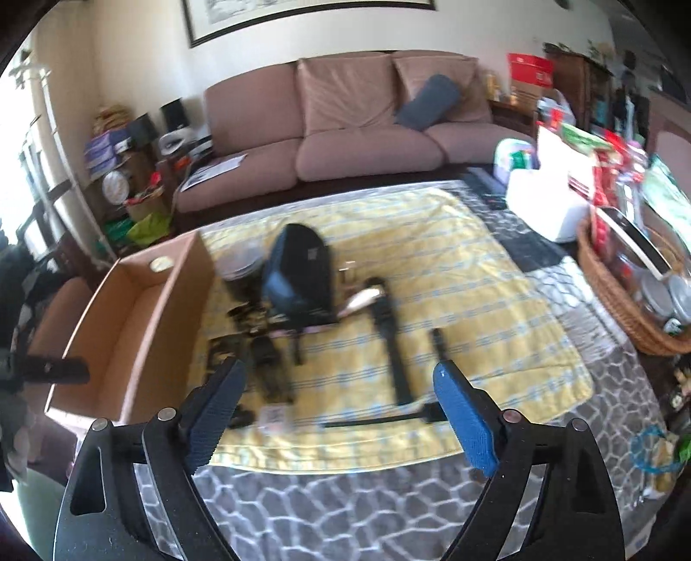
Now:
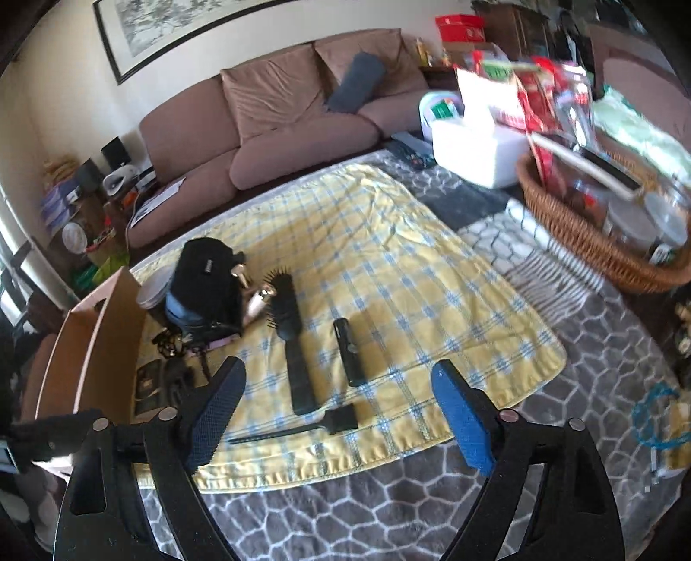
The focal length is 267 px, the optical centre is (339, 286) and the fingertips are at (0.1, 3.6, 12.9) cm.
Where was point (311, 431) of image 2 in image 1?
[408, 420]
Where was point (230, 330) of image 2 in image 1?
[327, 320]
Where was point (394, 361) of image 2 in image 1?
[477, 370]
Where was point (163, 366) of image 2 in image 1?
[248, 342]
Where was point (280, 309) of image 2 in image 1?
[378, 309]
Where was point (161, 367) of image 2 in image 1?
[245, 342]
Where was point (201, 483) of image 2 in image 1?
[283, 464]
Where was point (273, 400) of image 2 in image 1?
[370, 391]
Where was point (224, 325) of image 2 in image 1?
[326, 313]
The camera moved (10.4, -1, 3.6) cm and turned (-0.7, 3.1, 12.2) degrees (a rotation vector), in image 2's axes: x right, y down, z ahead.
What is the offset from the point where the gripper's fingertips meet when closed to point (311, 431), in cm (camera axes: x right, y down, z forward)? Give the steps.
Match in image 1: (408, 420)
Lens distortion: too large to triangulate
Depth ≈ 20.3 cm
Right of the camera ≈ -2.4 cm
Down from the camera ≈ 12.4 cm
Offset = (right, down, depth) - fingertips = (-2.4, 12.4, 20.3) - (0.1, 3.6, 12.9) = (-2.5, 8.8, 7.4) cm
Between the fingers? no
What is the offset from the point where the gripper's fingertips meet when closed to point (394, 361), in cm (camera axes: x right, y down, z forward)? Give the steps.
Match in image 1: (477, 370)
Lens distortion: too large to triangulate
Depth ≈ 22.9 cm
Right of the camera ≈ 5.0 cm
Down from the camera ≈ 6.7 cm
Offset = (right, down, depth) - fingertips = (5.0, 6.7, 22.9) - (0.1, 3.6, 12.9) = (4.9, 3.1, 10.0) cm
Between the fingers? no
